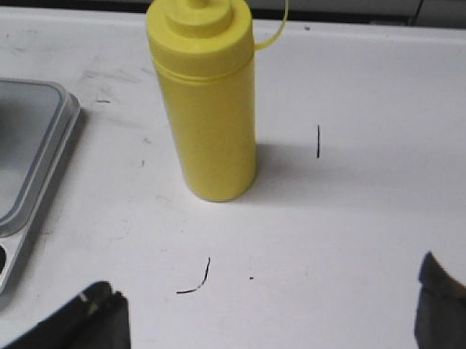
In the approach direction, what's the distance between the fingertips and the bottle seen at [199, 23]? I'd say 160 mm.
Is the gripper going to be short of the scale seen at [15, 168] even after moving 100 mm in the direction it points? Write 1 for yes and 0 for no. 1
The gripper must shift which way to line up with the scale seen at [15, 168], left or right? I'm going with left.
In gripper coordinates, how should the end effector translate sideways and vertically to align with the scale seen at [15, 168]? Go 192 mm left and 42 mm down.
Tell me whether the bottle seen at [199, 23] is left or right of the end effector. Looks like left.
